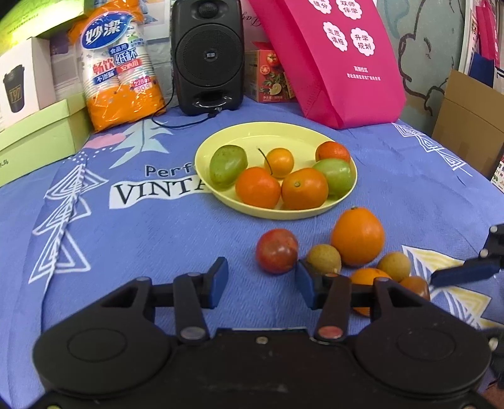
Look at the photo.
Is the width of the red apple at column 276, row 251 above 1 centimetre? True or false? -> true
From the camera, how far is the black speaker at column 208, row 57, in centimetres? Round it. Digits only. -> 33
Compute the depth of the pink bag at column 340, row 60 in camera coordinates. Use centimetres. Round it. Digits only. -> 35
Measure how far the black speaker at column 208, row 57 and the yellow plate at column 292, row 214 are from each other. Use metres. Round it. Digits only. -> 0.31
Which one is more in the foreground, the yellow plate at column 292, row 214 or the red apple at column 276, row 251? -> red apple
